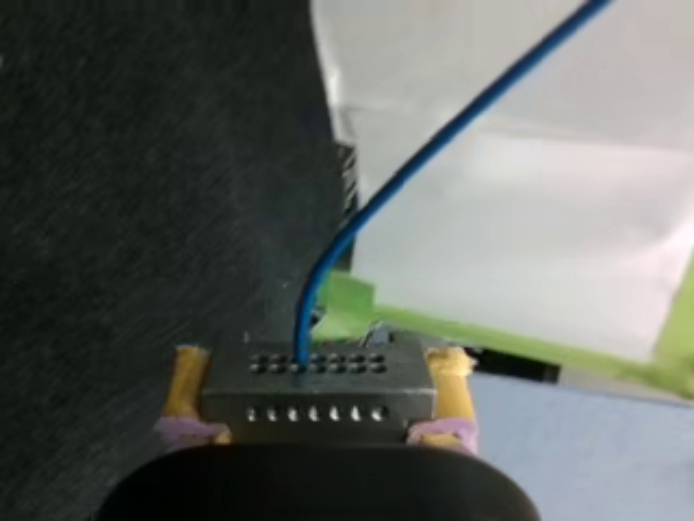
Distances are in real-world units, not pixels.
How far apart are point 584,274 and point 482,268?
0.080 meters

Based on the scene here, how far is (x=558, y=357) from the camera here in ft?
1.868

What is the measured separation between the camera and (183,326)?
0.360 meters

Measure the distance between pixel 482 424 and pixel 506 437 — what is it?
2.5 cm

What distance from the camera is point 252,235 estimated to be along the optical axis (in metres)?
0.427

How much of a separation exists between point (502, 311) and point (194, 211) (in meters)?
0.303

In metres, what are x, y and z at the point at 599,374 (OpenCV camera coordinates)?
(0.213, 0.096, 0.564)

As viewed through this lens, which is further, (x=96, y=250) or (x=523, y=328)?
(x=523, y=328)

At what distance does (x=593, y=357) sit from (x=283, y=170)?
0.300 meters

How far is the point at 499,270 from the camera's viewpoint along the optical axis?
547mm

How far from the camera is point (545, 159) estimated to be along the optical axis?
1.556 feet

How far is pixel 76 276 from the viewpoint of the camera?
1.039 ft

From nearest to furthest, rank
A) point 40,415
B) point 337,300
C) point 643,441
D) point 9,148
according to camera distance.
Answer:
point 9,148 < point 40,415 < point 643,441 < point 337,300

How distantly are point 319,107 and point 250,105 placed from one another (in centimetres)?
7.9

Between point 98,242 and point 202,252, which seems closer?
point 98,242

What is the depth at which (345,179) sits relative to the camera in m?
0.563

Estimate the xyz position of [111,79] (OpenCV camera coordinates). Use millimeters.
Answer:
(-125, -96, 344)

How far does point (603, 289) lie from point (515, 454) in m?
0.191

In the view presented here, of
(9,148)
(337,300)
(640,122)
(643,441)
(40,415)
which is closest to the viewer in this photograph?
(9,148)

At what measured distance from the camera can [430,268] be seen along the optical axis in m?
0.578

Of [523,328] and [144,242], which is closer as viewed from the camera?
[144,242]

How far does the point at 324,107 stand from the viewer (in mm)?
522

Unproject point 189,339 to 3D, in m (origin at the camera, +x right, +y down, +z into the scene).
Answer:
(-0.089, 0.045, 0.363)
